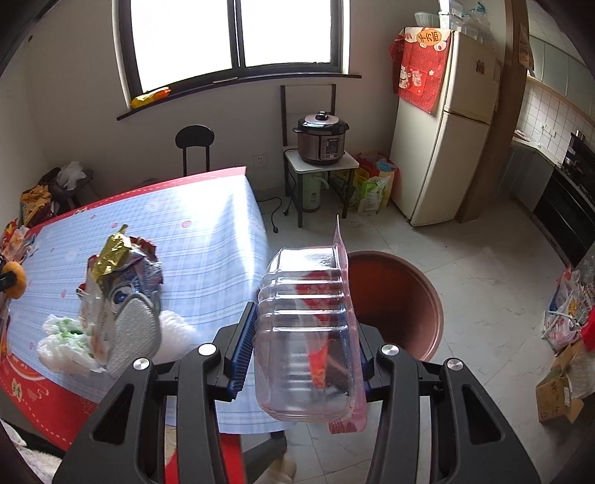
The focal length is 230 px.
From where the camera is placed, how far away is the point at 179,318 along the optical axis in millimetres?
299

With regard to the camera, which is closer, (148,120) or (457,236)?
(148,120)

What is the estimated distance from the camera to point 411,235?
1.457 m

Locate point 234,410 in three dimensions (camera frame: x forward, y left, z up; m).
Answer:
(0.218, 0.075, -0.196)

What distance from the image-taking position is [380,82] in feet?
3.995

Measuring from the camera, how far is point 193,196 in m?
0.559

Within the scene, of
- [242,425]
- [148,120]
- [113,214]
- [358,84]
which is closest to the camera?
[242,425]

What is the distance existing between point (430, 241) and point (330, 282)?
159.8cm

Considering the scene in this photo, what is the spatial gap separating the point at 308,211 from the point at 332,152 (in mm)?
530

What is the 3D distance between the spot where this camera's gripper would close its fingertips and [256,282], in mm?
210

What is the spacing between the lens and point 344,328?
0.302ft

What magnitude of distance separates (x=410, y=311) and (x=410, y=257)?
1.012m

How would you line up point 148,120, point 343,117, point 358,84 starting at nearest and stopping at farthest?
1. point 148,120
2. point 358,84
3. point 343,117

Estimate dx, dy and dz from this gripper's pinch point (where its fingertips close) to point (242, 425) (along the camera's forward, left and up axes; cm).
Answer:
(7.6, 6.5, -17.3)

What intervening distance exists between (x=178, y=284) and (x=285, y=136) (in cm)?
132.1

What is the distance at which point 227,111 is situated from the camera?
118.6 centimetres

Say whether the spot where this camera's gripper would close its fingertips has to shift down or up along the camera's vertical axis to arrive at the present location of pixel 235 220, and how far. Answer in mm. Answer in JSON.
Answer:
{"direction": "up", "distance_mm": 92}

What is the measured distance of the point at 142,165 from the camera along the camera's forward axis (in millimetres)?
1219

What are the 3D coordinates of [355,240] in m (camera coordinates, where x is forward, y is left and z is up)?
(1.440, -0.380, 0.050)

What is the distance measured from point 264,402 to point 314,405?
0.82 inches

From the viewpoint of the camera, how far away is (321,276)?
0.372 ft

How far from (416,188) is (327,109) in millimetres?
798

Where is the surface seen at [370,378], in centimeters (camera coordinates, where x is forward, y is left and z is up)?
(6.7, -2.6, -4.5)

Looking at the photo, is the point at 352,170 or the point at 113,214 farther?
the point at 352,170

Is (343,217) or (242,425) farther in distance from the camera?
(343,217)

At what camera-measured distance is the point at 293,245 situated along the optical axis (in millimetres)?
1415

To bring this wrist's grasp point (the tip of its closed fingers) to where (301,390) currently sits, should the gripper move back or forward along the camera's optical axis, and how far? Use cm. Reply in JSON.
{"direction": "back", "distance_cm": 5.0}
